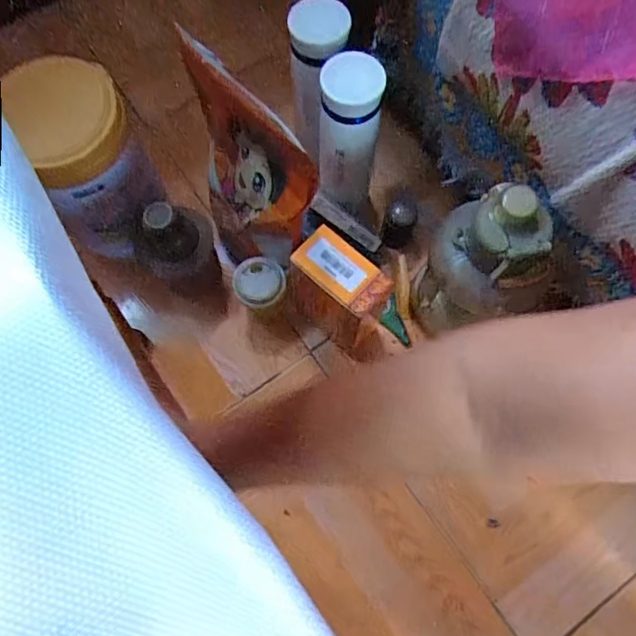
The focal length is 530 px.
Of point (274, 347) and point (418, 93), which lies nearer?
point (418, 93)

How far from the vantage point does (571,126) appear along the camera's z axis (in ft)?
1.36

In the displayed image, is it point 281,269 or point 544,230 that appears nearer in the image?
point 544,230

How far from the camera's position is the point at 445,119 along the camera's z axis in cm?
55.2

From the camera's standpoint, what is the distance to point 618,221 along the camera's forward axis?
1.399 feet

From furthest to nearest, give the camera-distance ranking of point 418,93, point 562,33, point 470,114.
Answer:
1. point 418,93
2. point 470,114
3. point 562,33

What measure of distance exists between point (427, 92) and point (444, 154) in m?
0.07

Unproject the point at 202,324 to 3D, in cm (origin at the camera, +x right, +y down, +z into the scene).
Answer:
(-14.0, 0.8, 64.2)

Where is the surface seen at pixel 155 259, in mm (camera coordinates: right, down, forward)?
(-187, -68, 616)

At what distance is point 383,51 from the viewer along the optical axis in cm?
57.1

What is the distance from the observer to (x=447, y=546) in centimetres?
57.3

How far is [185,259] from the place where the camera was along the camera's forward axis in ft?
2.06

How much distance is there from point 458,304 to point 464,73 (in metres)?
0.21

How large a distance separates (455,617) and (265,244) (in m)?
0.45

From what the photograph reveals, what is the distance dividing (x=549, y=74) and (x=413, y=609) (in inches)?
20.40

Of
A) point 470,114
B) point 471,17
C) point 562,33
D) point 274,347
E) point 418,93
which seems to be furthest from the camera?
point 274,347

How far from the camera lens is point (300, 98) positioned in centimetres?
66.6

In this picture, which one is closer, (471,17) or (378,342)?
(471,17)

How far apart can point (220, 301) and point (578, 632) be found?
527mm

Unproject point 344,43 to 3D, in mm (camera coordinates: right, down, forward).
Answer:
(27, -274, 532)

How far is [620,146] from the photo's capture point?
39.0 cm

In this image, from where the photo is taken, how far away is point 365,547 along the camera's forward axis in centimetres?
56.9

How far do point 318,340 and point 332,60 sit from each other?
1.000ft
